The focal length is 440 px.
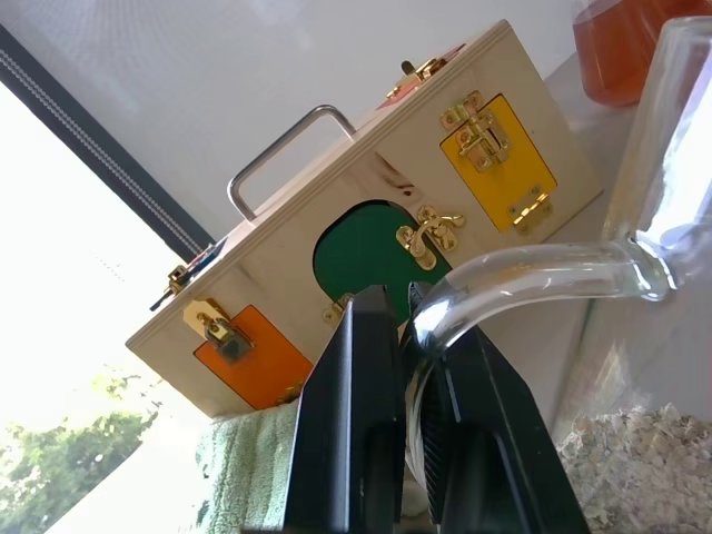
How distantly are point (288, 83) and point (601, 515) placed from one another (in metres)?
0.54

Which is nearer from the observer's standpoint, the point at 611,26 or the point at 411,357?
the point at 411,357

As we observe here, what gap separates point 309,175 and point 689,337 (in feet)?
0.61

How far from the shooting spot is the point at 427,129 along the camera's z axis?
22.9 cm

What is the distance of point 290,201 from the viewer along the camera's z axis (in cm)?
22.8

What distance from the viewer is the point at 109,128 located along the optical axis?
0.54 meters

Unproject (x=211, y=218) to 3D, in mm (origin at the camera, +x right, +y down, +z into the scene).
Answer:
(-191, -69, 579)

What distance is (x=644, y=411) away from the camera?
0.483ft

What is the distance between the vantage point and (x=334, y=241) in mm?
236

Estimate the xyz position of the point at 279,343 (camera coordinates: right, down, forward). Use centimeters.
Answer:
(-4.3, 4.1, 24.6)

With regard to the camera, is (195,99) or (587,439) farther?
(195,99)

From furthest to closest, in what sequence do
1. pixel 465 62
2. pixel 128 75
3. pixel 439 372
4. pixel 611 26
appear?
pixel 128 75, pixel 611 26, pixel 465 62, pixel 439 372

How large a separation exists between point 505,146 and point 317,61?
0.39 metres

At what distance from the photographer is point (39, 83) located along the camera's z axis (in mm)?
518

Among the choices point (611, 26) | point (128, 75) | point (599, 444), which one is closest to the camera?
point (599, 444)

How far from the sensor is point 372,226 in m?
0.24

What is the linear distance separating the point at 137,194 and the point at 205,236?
100 millimetres

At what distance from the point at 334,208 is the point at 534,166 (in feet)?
0.38

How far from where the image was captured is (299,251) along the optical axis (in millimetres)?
234

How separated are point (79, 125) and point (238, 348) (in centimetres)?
45.5

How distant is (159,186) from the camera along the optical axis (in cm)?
56.6

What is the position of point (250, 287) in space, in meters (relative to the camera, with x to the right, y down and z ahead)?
(-0.057, 0.009, 0.237)

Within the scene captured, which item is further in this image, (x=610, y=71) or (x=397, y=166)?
(x=610, y=71)
